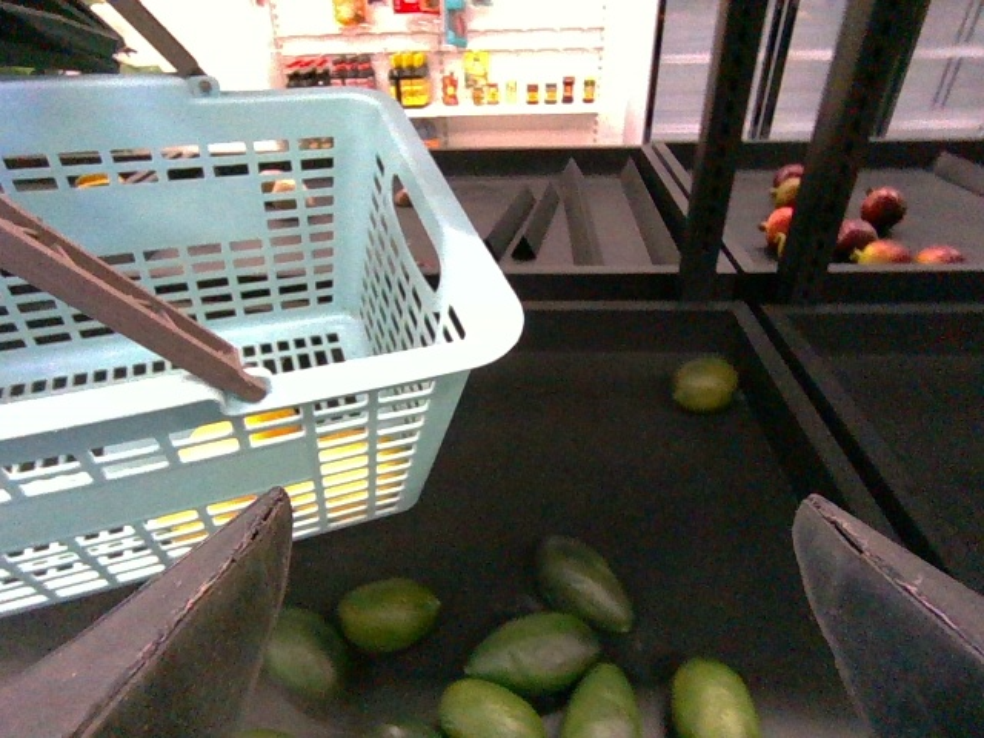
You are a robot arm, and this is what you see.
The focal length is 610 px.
Input: How much does the wrist need to advance for the fingertips to be even with the basket located at 446,291? Answer in a sentence.
Output: Along the gripper's pointing direction, the basket located at 446,291 lies ahead of the fingertips by 238 millimetres.
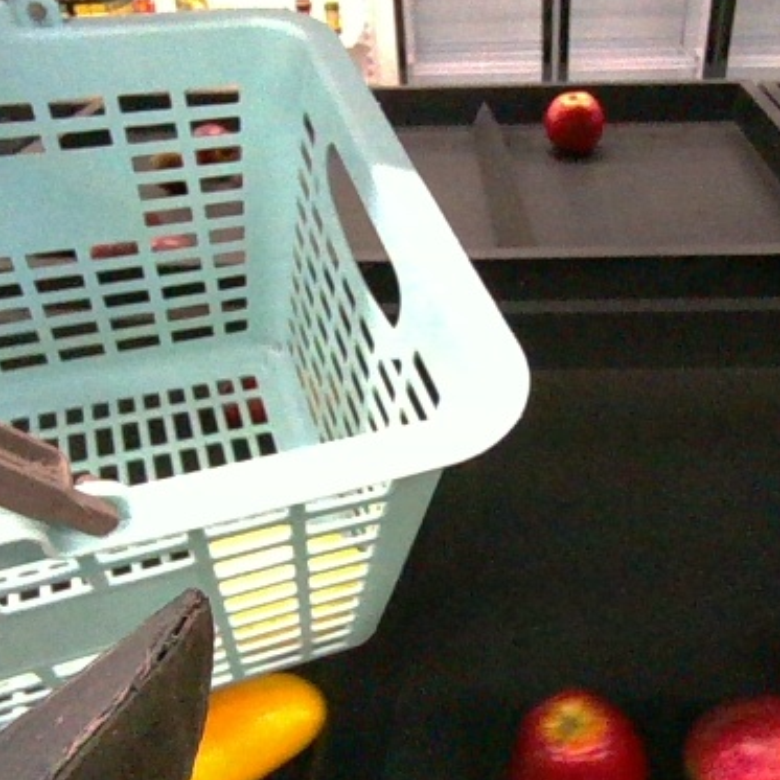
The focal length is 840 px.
Input: How much does the wrist need to advance for the fingertips to be even with the red apples? Answer in a sentence.
Output: Along the gripper's pointing direction, the red apples lie ahead of the fingertips by 206 millimetres.
